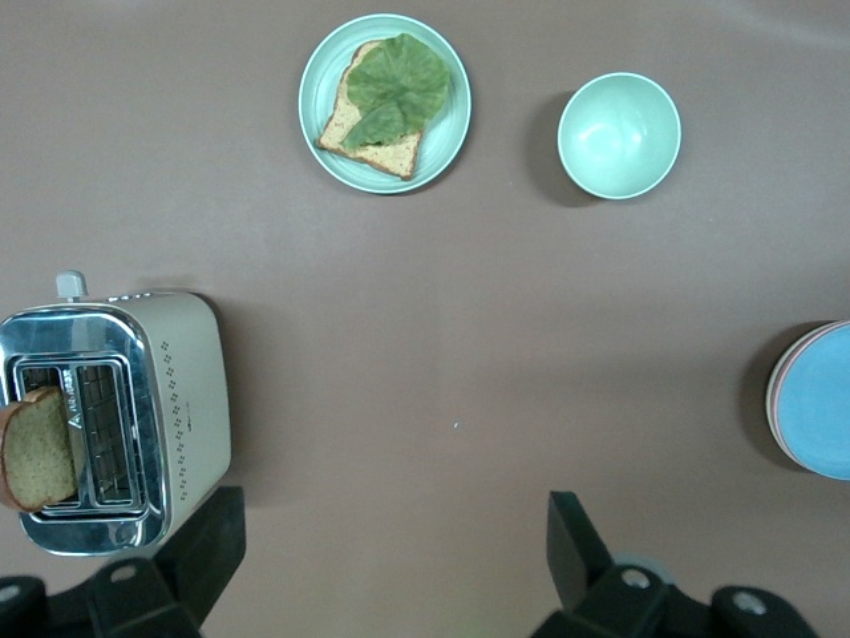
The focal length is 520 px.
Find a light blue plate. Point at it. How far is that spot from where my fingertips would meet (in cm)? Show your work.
Where the fingertips would meet: at (396, 519), depth ≈ 16.4 cm
Light blue plate: at (444, 138), depth ≈ 60.7 cm
Ahead = object depth - fingertip depth = 60.7 - 16.4 = 44.3 cm
Right of the fingertips ≈ 2.8 cm
Down from the fingertips ≈ -28.2 cm
Distance = √(ahead² + right² + down²) = √(44.3² + 2.8² + (-28.2)²) = 52.6 cm
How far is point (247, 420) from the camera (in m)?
0.668
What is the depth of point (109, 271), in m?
0.645
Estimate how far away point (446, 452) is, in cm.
67.0
